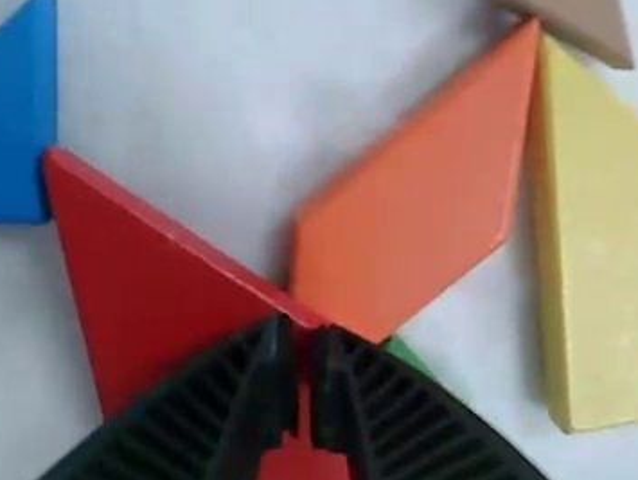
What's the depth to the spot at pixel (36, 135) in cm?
11.5 cm or so.
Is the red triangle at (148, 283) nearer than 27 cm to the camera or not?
Yes.
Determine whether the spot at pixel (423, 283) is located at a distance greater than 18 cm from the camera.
No.
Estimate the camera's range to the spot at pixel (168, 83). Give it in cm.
Depth: 12.4 cm.
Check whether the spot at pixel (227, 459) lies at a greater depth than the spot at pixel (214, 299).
No.
